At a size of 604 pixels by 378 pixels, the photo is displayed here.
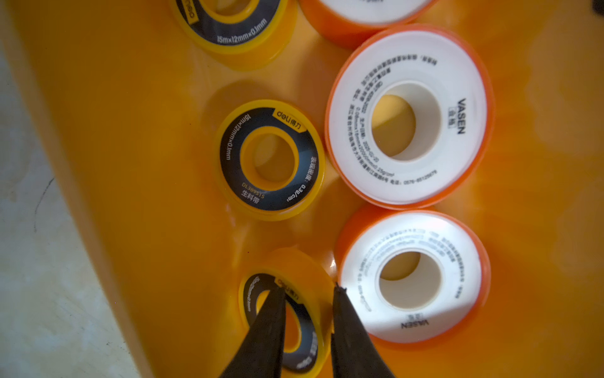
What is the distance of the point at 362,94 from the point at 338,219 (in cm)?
5.9

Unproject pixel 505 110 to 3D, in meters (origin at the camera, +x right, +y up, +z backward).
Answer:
(0.091, 0.031, -0.095)

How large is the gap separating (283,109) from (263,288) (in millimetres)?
73

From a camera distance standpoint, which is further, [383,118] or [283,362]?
[383,118]

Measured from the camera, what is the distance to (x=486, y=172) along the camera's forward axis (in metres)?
0.103

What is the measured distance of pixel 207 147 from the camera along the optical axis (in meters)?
0.108

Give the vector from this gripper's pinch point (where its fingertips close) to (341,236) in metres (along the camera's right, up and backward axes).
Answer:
(0.020, 0.024, -0.016)

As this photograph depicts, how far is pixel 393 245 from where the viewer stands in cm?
9.6

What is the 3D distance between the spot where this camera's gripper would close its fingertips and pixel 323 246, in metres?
0.030

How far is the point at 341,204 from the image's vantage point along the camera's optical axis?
0.113 m

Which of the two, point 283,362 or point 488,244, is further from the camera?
point 488,244

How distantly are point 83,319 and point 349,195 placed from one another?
191mm

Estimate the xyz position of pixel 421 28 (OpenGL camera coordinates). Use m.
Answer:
(0.044, 0.054, -0.079)

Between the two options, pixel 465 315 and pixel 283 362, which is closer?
pixel 283 362

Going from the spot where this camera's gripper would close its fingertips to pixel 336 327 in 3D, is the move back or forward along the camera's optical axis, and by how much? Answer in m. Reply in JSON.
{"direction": "back", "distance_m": 0.022}

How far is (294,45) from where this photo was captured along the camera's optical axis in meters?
0.102

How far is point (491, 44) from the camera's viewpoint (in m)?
0.094

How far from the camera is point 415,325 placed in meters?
0.105

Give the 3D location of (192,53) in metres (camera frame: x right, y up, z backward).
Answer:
(-0.054, 0.059, -0.103)

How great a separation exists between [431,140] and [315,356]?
9.3cm

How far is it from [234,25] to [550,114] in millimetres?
135

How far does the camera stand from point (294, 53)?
103 mm

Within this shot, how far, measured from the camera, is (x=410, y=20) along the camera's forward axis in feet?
0.273

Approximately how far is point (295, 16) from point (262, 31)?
0.020 m

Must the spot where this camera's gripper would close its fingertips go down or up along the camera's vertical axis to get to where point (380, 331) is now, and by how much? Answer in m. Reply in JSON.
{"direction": "down", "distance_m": 0.020}
